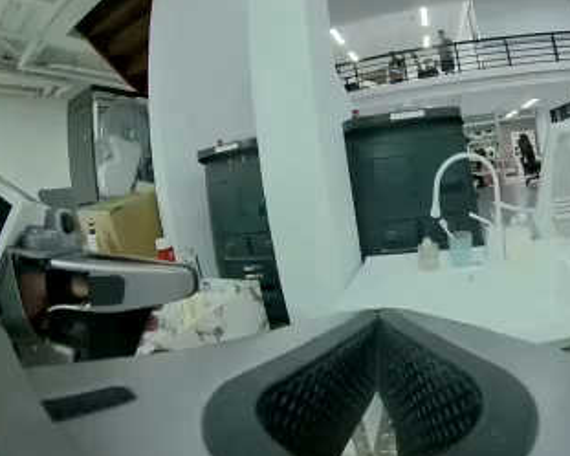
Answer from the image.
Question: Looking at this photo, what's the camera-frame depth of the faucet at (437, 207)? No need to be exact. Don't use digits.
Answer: seventy centimetres

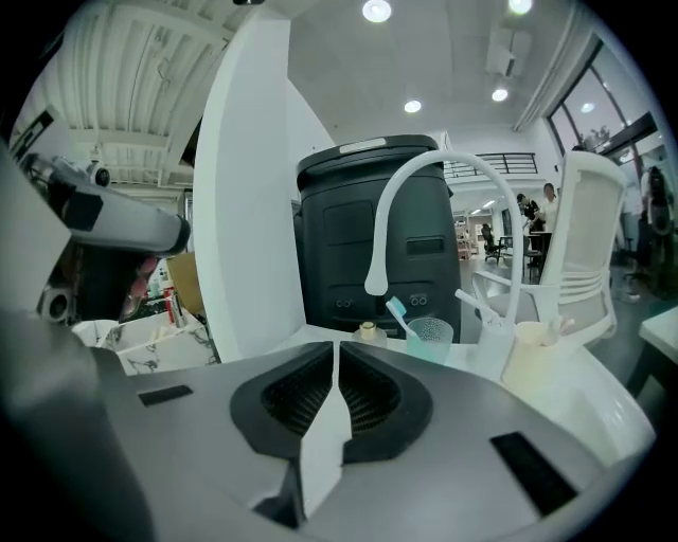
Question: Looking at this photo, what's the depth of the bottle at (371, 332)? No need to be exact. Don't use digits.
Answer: twenty-seven centimetres

